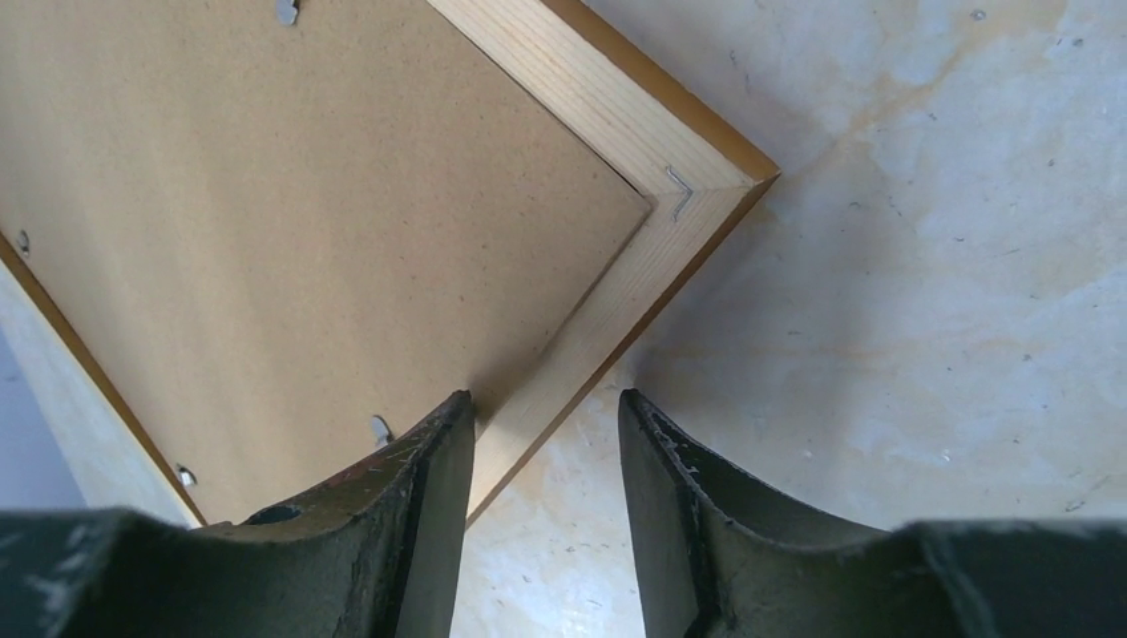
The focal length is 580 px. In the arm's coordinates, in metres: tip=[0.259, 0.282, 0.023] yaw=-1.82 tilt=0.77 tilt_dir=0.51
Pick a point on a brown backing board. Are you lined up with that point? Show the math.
Brown backing board: pixel (322, 219)
Where the gripper would land if lowered straight down: (551, 400)
Offset right in the image ≈ -0.085 m
Offset up in the image ≈ 0.038 m
Image right, in the arm's axes = (cos(yaw), sin(yaw)) = (cos(-1.82), sin(-1.82)) = (-0.247, -0.969)
Image up, in the arm's axes = (-sin(yaw), cos(yaw)) = (0.969, -0.247)
Move = offset right · image right + offset up · image up = -0.085 · (-0.247, -0.969) + 0.038 · (0.969, -0.247) = (0.058, 0.073) m
Goal = tip + move = (0.259, 0.282) + (0.058, 0.073) = (0.317, 0.355) m
Distance to move = √(0.058² + 0.073²) = 0.093 m
Lined up (within 0.02 m)? 0.093 ≥ 0.02, so no
